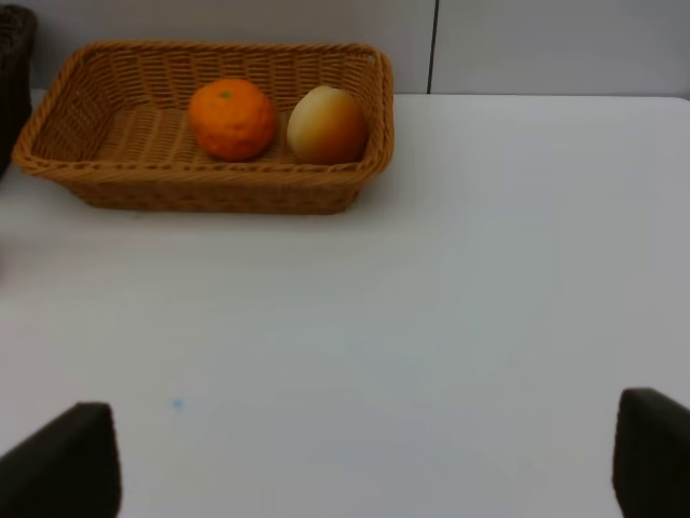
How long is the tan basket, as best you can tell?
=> About 30.0 centimeters.
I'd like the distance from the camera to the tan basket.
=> About 62.6 centimeters.
